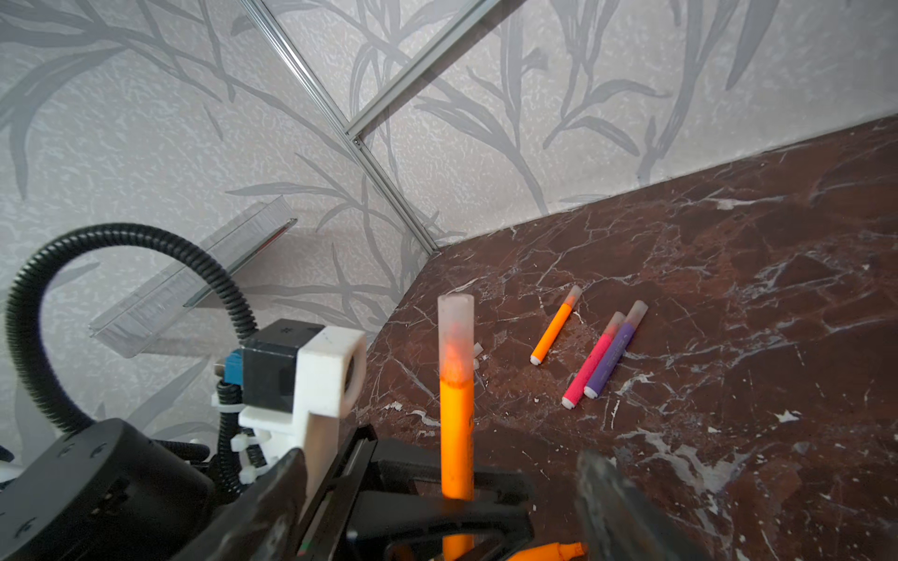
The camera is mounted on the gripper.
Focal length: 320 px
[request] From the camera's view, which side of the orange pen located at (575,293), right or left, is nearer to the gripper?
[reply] left
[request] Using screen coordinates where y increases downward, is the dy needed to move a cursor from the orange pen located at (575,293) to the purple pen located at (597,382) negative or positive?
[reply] positive
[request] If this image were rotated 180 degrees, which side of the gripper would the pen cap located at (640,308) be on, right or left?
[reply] left
